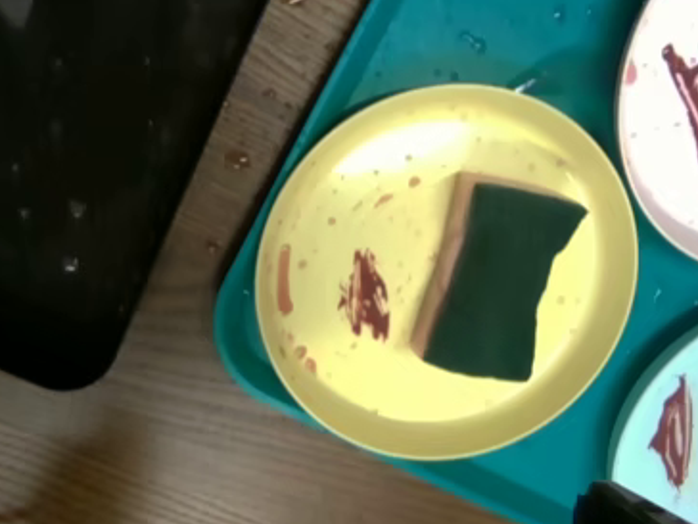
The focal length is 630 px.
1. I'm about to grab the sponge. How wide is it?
51 millimeters
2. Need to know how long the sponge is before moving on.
91 millimeters
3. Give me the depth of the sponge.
282 millimeters
